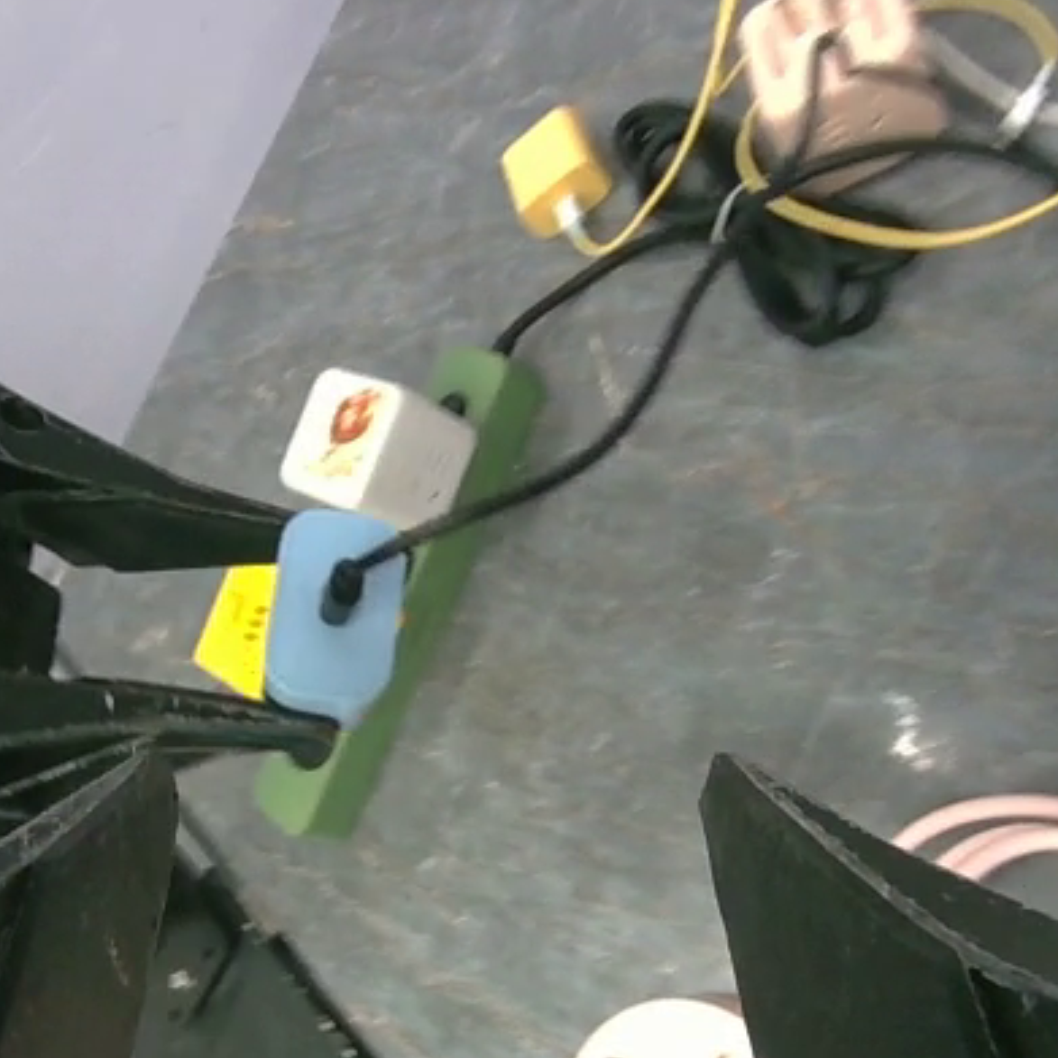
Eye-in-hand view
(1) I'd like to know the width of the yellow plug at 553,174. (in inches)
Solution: 1.7in, roughly.
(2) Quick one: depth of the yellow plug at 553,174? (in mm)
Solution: About 499mm from the camera.
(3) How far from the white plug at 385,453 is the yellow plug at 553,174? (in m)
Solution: It's about 0.170m.
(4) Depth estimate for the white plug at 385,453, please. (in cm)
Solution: I'd say 44.3cm.
